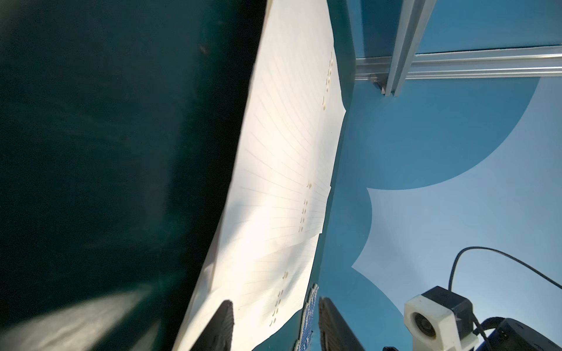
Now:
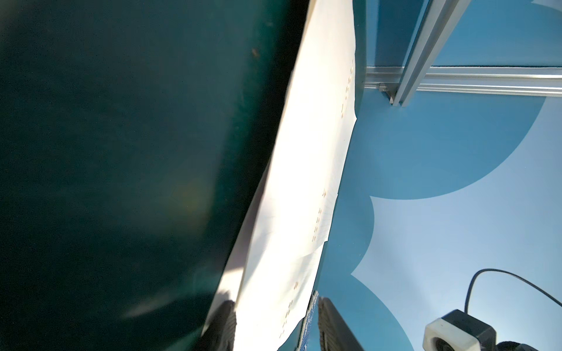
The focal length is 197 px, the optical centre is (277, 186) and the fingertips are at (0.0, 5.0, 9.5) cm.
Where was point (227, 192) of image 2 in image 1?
[188, 180]
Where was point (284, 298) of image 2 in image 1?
[270, 286]
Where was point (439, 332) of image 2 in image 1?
[417, 307]
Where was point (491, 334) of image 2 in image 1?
[466, 305]
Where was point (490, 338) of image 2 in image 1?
[466, 309]
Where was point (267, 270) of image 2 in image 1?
[243, 257]
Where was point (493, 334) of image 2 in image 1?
[469, 305]
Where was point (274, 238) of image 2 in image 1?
[250, 227]
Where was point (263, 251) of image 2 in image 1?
[237, 240]
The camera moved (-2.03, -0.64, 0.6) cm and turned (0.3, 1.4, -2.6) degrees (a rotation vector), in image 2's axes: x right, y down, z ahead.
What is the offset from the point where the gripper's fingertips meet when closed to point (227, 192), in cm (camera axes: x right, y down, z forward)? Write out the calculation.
Same point in image 1: (188, 180)
Lens distortion: small
With the camera's turn undone = (188, 180) rotated by (-0.3, -1.4, 2.6) degrees = (183, 177)
Disparity in x = 183 − 227 = -44 px
Pixels from centre = 183 − 277 = -94 px
Depth = (focal length × move right − pixels from centre × move ahead) ÷ disparity = (197 × (-2.03) − (-94) × 0.6) ÷ (-44) = (-399.91 − (-56.4)) ÷ (-44) = -343.51 ÷ (-44) = 7.8 cm
Right of the camera = (x − centre x) × depth ÷ focal length = (227 − 277) × 7.8 ÷ 197 = -2.0 cm
Down from the camera = (y − centre y) × depth ÷ focal length = (192 − 186) × 7.8 ÷ 197 = 0.2 cm
Offset = (right, down, depth) − fingertips = (-2.0, 0.2, 7.8) − (0.0, 5.0, 9.5) = (-2.0, -4.8, -1.7) cm
Would closing now pinch that exact spot? no
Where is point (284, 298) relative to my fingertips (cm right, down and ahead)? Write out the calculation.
Same point in image 1: (270, 286)
Lens distortion: small
With the camera's turn undone = (270, 286) rotated by (-0.3, -1.4, 2.6) degrees = (261, 287)
Disparity in x = 261 − 284 = -23 px
Pixels from centre = 261 − 277 = -16 px
Depth = (focal length × move right − pixels from centre × move ahead) ÷ disparity = (197 × (-2.03) − (-16) × 0.6) ÷ (-23) = (-399.91 − (-9.6)) ÷ (-23) = -390.31 ÷ (-23) = 17.0 cm
Right of the camera ≈ 0.5 cm
Down from the camera ≈ 9.0 cm
Offset = (right, down, depth) − fingertips = (0.5, 9.0, 17.0) − (0.0, 5.0, 9.5) = (0.5, 4.0, 7.5) cm
Would closing now pinch that exact spot? no
